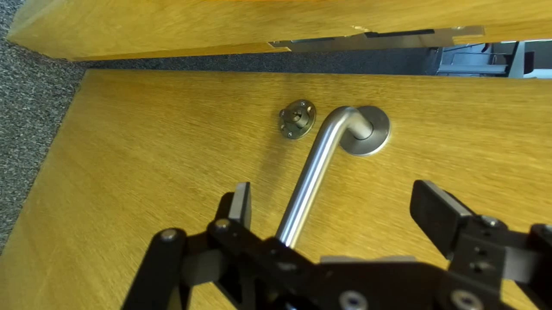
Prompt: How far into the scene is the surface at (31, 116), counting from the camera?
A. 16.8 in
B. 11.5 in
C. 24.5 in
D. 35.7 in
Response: D.

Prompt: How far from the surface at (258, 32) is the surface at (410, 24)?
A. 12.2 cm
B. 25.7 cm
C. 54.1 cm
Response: A.

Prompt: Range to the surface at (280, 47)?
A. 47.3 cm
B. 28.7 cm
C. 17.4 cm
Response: B.

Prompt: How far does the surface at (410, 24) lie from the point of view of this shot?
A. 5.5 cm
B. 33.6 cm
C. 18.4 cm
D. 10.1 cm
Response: C.

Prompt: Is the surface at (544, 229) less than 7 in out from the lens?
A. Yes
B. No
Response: A.

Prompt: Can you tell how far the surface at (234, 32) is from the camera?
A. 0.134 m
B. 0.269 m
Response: B.

